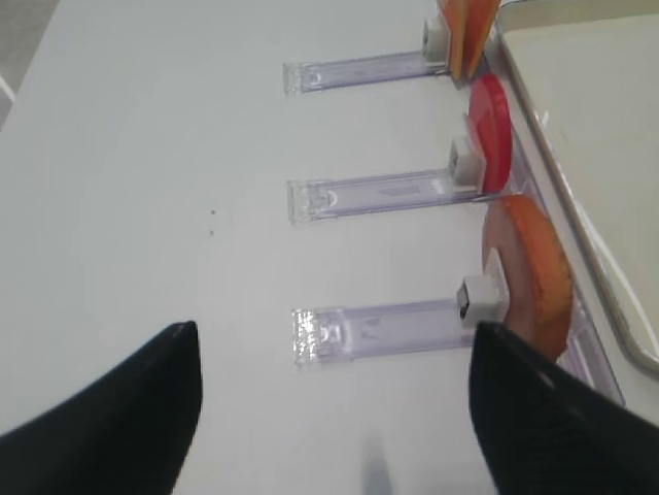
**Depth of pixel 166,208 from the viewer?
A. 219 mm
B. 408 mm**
B. 408 mm

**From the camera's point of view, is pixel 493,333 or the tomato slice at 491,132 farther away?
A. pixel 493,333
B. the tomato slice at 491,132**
B. the tomato slice at 491,132

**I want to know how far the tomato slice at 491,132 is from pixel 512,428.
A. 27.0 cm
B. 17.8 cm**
A. 27.0 cm

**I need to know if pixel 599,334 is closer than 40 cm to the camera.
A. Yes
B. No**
A. Yes

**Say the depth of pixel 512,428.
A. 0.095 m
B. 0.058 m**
A. 0.095 m

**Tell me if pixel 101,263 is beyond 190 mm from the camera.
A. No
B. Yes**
B. Yes

